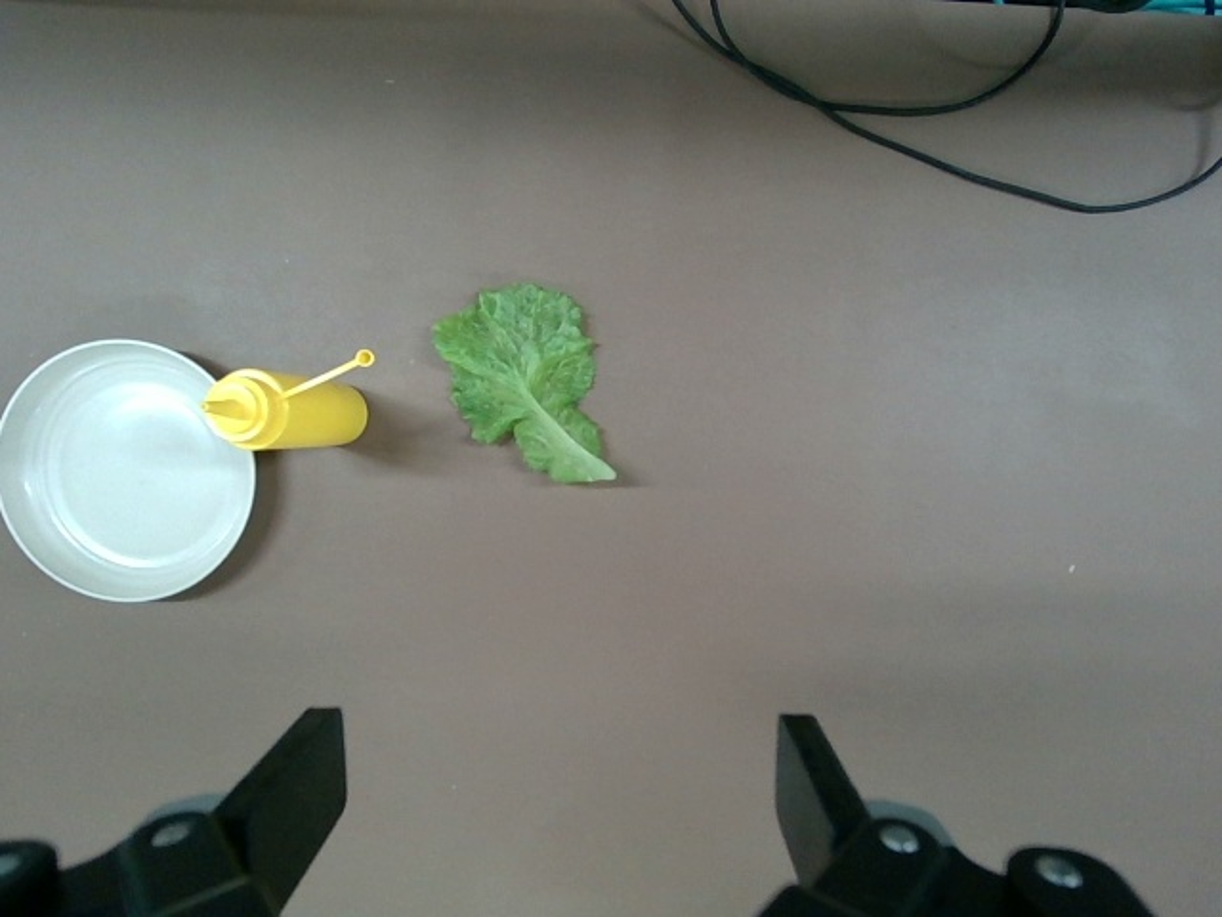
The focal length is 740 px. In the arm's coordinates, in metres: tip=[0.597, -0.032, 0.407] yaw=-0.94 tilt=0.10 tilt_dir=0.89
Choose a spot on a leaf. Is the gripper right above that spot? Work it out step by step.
Leaf: at (516, 348)
Where the gripper would land: (611, 528)
Gap right in the picture ~ -0.069 m
Gap up in the picture ~ 0.137 m
Picture right, in the arm's axes = (cos(yaw), sin(yaw)) = (cos(-0.94), sin(-0.94)) = (0.590, -0.808)
Picture up, in the arm's axes = (-sin(yaw), cos(yaw)) = (0.808, 0.590)
Move = gap right * picture right + gap up * picture up = -0.069 * (0.590, -0.808) + 0.137 * (0.808, 0.590) = (0.070, 0.137) m
Target = tip + move = (0.597, -0.032) + (0.070, 0.137) = (0.667, 0.105) m
Distance to move = sqrt(0.070**2 + 0.137**2) = 0.154 m
Lined up (within 0.02 m)? 0.154 >= 0.02, so no
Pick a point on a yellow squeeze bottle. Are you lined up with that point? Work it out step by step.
Yellow squeeze bottle: at (256, 409)
Where the gripper would land: (611, 528)
Gap right in the picture ~ -0.198 m
Gap up in the picture ~ 0.086 m
Picture right, in the arm's axes = (cos(yaw), sin(yaw)) = (cos(-0.94), sin(-0.94)) = (0.590, -0.808)
Picture up, in the arm's axes = (-sin(yaw), cos(yaw)) = (0.808, 0.590)
Move = gap right * picture right + gap up * picture up = -0.198 * (0.590, -0.808) + 0.086 * (0.808, 0.590) = (-0.047, 0.211) m
Target = tip + move = (0.597, -0.032) + (-0.047, 0.211) = (0.550, 0.179) m
Distance to move = sqrt((-0.047)**2 + 0.211**2) = 0.216 m
Lined up (within 0.02 m)? 0.216 >= 0.02, so no
